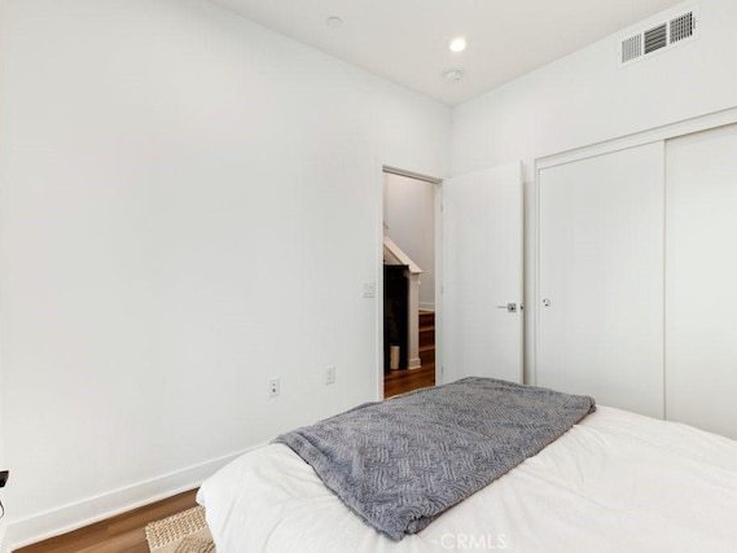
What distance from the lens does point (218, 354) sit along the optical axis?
2.26 metres

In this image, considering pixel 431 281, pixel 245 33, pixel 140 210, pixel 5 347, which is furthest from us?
pixel 431 281

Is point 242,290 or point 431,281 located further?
point 431,281

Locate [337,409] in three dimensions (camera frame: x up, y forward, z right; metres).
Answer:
(-0.99, 2.85, -0.23)

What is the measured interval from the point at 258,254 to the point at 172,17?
4.51 ft

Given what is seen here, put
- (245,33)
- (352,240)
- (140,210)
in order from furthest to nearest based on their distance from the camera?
(352,240) > (245,33) > (140,210)

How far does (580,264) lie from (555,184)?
2.10 ft

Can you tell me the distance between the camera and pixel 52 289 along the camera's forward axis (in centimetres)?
178

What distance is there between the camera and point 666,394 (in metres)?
2.35

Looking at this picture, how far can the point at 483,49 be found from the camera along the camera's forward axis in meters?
2.72

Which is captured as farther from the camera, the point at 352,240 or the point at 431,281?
the point at 431,281

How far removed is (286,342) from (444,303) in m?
1.62

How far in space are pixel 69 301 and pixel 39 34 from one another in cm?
122

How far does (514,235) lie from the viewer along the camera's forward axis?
9.72 ft

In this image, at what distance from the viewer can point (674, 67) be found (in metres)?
2.28

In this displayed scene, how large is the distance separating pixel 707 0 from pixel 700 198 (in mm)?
1085

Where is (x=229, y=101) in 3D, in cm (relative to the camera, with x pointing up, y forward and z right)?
(105, 231, -83)

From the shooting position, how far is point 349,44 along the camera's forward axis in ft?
8.70

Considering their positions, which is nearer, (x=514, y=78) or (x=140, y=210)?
(x=140, y=210)

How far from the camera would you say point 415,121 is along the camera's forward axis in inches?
131

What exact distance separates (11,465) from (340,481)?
161cm

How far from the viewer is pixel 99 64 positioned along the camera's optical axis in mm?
1885

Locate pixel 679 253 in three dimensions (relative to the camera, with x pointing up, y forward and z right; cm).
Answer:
(14, 231, 187)
